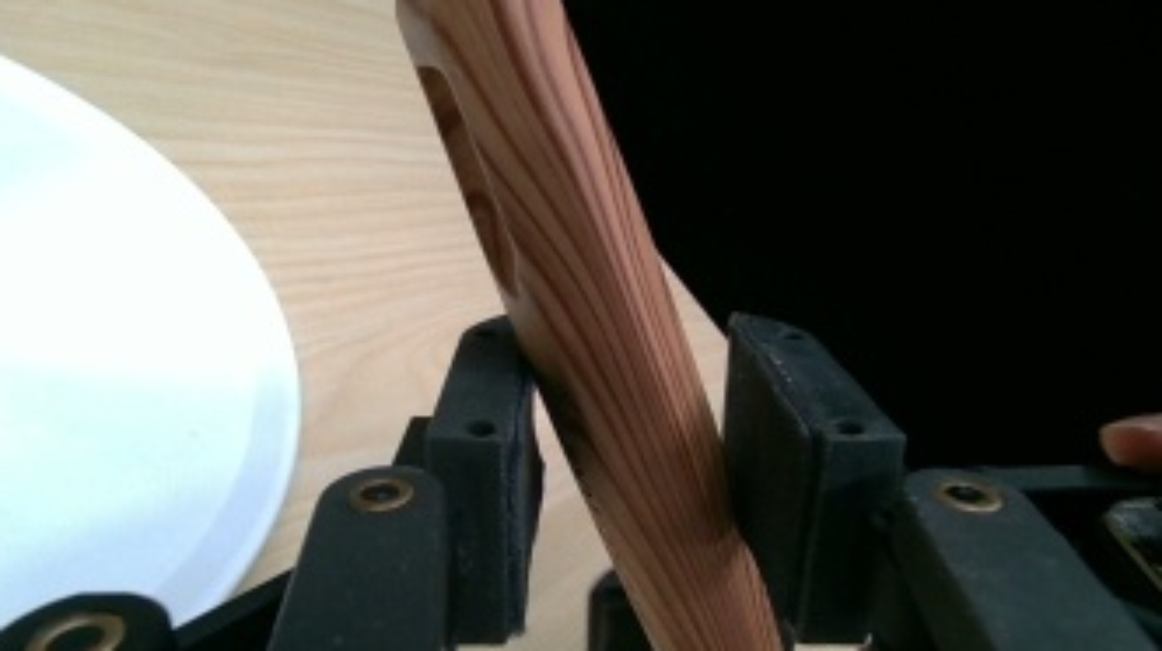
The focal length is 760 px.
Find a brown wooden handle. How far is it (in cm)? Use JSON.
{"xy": [484, 22], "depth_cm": 8.3}
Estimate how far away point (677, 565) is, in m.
0.098
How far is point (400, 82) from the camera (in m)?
0.392
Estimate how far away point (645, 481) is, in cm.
9.6
